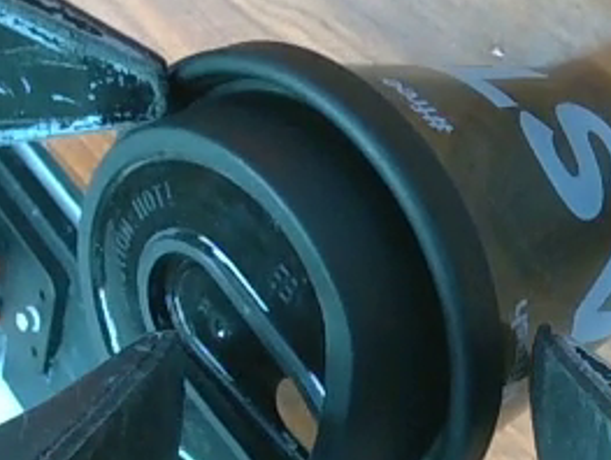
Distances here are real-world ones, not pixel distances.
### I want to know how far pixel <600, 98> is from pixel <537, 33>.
0.031m

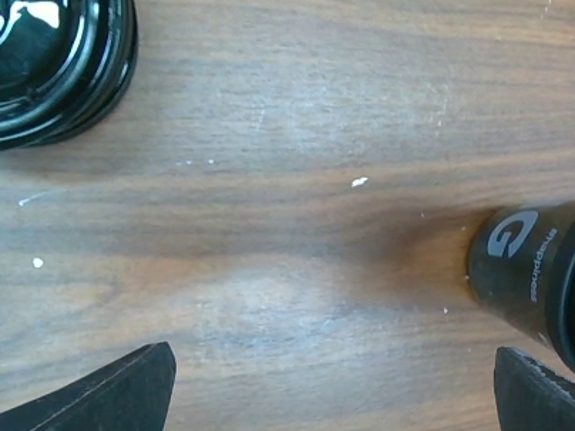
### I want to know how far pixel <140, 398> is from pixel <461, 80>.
0.237m

